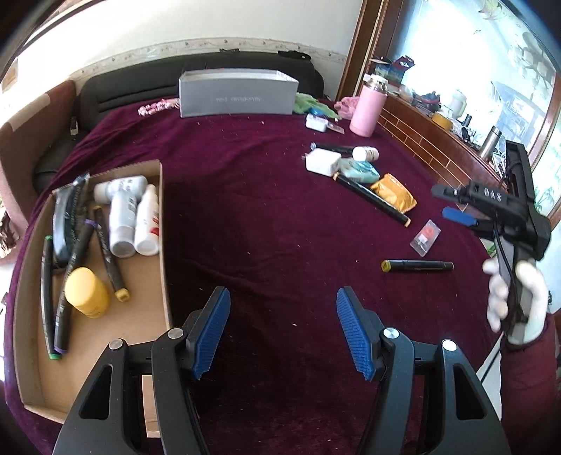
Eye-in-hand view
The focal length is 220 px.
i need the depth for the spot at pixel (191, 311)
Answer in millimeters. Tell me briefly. Estimated at 172 mm.
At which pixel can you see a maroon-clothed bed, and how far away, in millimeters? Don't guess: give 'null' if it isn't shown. (245, 195), 277 mm
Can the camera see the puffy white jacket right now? No.
